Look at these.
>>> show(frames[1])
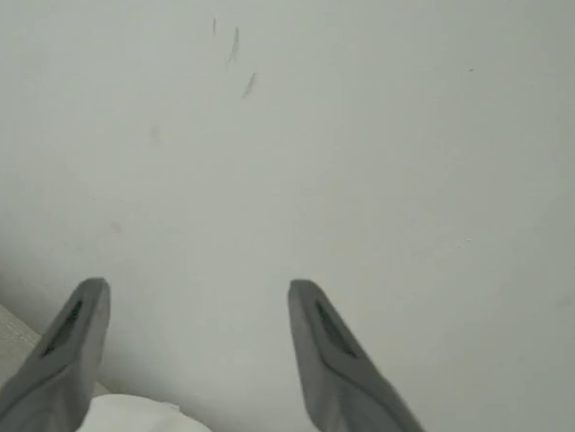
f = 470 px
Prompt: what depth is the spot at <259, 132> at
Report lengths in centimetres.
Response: 25.2

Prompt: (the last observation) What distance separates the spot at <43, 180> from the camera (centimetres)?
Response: 31.4

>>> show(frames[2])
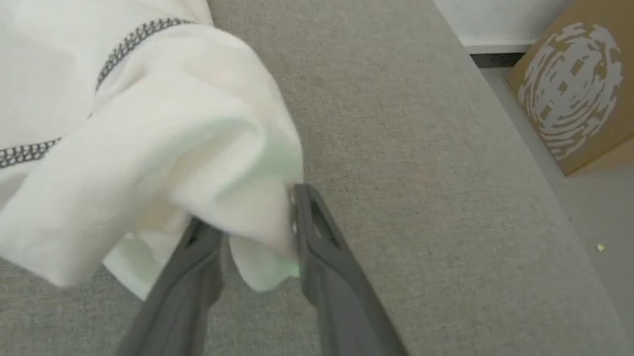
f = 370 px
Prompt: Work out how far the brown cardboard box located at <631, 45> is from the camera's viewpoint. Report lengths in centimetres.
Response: 57.5

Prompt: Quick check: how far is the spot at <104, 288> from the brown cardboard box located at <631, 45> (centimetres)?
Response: 74.0

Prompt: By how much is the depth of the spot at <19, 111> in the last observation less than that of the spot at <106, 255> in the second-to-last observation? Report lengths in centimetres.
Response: 20.9

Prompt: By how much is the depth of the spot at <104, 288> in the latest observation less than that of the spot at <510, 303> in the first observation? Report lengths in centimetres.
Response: 12.7

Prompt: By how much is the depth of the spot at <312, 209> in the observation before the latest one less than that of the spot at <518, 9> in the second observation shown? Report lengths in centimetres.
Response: 43.3

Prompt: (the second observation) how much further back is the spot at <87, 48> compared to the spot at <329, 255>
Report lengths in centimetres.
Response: 6.3

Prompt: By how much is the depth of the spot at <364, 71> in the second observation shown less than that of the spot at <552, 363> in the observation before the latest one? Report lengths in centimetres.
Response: 3.7

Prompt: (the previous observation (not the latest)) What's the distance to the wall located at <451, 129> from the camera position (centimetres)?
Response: 22.7

